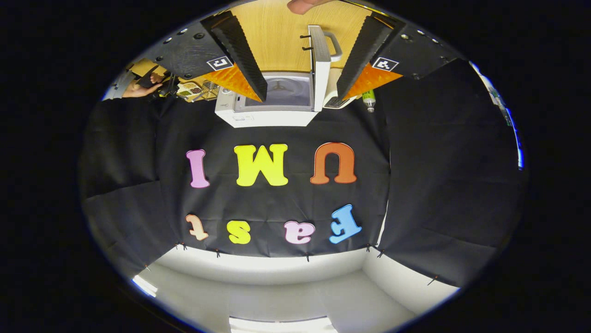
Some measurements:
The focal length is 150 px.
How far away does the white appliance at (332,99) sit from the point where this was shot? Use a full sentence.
Along the camera's viewing axis, the white appliance at (332,99) is 23 inches out.
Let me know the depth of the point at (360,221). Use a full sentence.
The camera is separated from the point at (360,221) by 40 inches.
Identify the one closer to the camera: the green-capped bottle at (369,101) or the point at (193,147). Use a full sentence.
For the green-capped bottle at (369,101) versus the point at (193,147), closer to the camera is the green-capped bottle at (369,101).
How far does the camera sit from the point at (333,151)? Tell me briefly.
The point at (333,151) is at a depth of 37 inches.
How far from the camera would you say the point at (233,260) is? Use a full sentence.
The point at (233,260) has a depth from the camera of 39 inches.
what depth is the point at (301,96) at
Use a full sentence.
Looking through the camera, the point at (301,96) is about 23 inches away.
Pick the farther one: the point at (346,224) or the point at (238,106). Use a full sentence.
Checking the point at (346,224) against the point at (238,106), the farther from the camera turns out to be the point at (346,224).
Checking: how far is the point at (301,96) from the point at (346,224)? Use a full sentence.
The point at (301,96) and the point at (346,224) are 40 inches apart.
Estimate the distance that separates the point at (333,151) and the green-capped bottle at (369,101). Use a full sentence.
In the real scene, the point at (333,151) and the green-capped bottle at (369,101) are separated by 18 inches, point to point.
